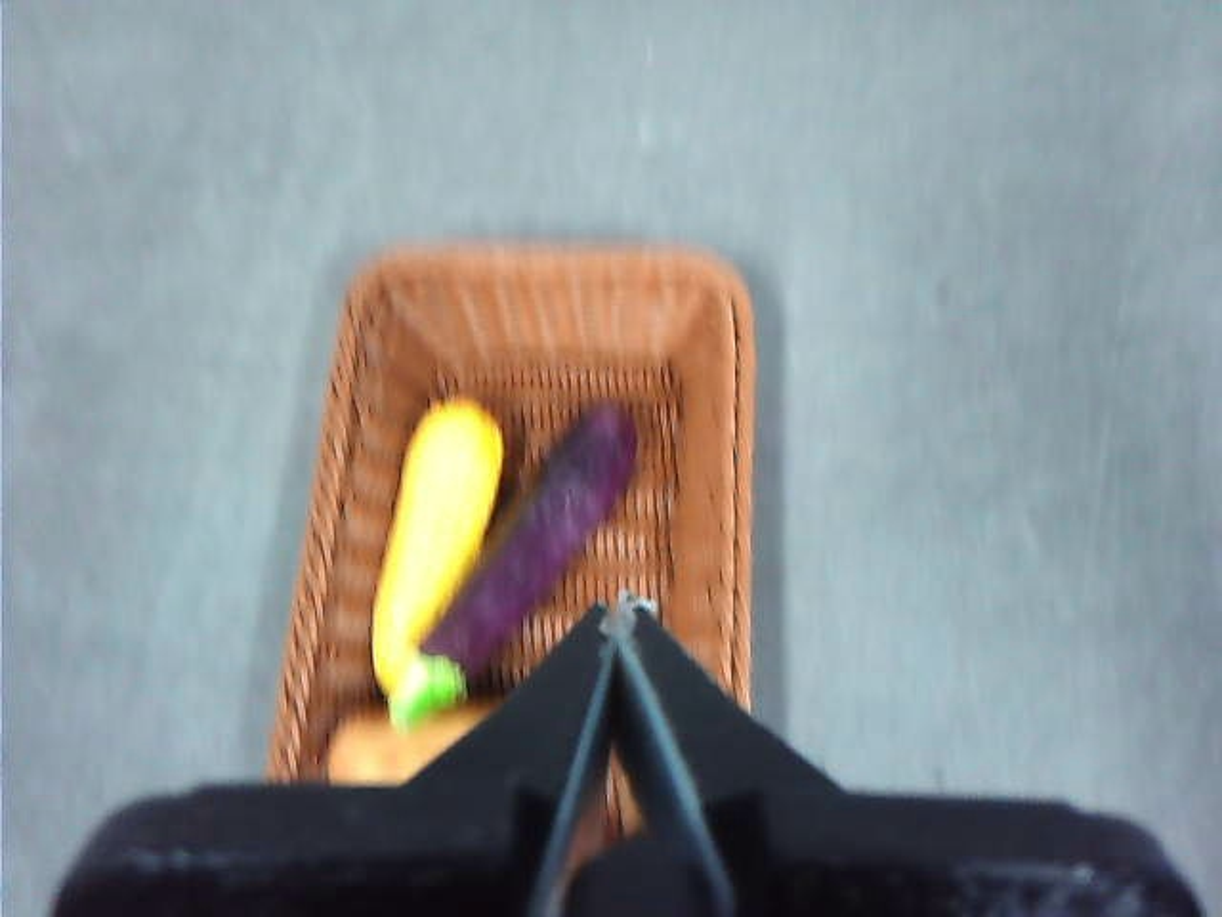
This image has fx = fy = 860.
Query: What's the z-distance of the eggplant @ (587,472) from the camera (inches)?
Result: 15.4 inches
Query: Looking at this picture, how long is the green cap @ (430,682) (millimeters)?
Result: 33 millimeters
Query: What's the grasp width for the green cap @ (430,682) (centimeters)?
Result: 2.3 centimeters
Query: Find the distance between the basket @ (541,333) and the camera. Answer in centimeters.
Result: 44.3 centimeters
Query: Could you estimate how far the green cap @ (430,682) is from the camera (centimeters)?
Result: 35.4 centimeters
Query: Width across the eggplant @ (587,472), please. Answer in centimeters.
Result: 3.5 centimeters
